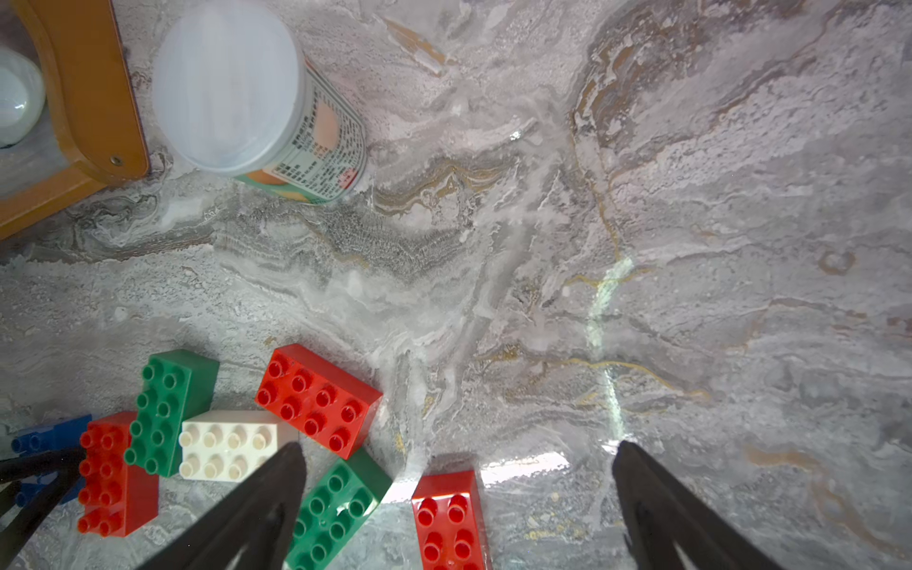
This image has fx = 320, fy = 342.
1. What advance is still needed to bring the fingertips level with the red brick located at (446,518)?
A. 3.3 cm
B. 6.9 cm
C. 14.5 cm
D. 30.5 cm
A
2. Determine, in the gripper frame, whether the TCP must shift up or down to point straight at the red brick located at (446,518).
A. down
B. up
A
